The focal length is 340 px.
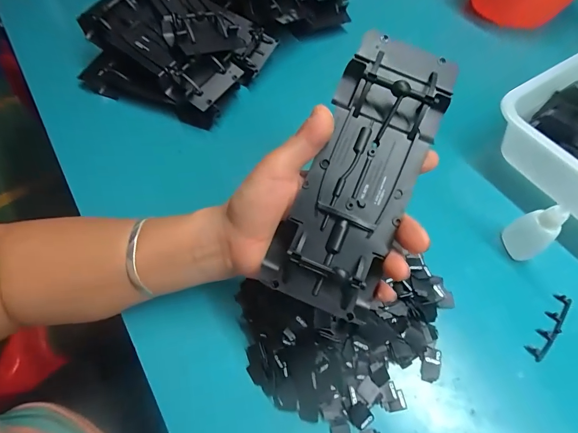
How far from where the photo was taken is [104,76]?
0.406m

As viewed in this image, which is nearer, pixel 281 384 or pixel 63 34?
pixel 281 384

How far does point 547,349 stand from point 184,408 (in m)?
0.297

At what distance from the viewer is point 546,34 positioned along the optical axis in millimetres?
510

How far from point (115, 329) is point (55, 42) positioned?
0.516 meters

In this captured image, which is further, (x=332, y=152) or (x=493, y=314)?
(x=493, y=314)

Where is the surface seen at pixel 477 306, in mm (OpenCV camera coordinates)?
(167, 80, 301)

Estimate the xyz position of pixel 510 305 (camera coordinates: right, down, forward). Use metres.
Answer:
(0.195, 0.079, 0.300)

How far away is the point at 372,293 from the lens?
0.771 ft

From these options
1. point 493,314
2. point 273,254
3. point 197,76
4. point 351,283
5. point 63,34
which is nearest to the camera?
point 351,283

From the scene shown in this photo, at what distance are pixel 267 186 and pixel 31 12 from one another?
633mm

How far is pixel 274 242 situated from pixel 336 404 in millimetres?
132

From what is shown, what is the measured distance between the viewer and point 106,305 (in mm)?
271

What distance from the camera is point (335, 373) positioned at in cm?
26.4

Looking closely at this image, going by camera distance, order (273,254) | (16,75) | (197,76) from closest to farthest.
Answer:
1. (273,254)
2. (197,76)
3. (16,75)

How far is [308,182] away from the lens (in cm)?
22.6

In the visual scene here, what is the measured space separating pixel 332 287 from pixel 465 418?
15.5 cm

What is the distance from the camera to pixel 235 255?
24.0 cm

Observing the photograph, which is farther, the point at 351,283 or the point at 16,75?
the point at 16,75

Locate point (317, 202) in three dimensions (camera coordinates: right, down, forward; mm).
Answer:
(19, -9, 222)

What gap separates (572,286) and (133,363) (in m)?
0.586

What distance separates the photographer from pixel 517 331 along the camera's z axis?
0.289m

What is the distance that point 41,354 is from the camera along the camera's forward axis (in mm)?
532
